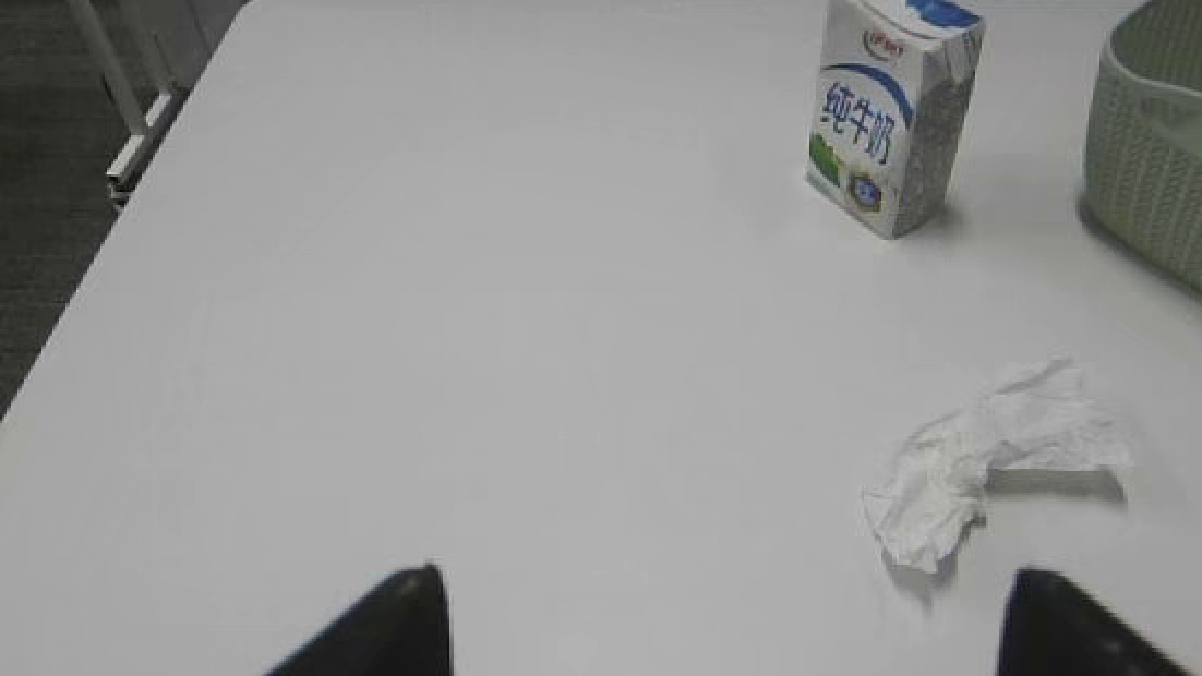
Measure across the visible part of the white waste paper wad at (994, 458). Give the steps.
Physical span ≈ 10.7 cm
Endpoints: (870, 527), (1094, 404)
Span in the image = √((1094 − 870)² + (527 − 404)²) = 256 px
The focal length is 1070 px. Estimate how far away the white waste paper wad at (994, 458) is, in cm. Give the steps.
Depth = focal length × physical span ÷ span in the image = 1070 × 10.7 ÷ 256 = 44.7 cm
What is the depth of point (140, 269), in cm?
51.8
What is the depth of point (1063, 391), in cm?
44.2
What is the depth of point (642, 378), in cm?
47.1
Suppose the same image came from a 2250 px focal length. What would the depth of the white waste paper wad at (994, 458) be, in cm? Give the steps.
Depth = focal length × physical span ÷ span in the image = 2250 × 10.7 ÷ 256 = 94.0 cm
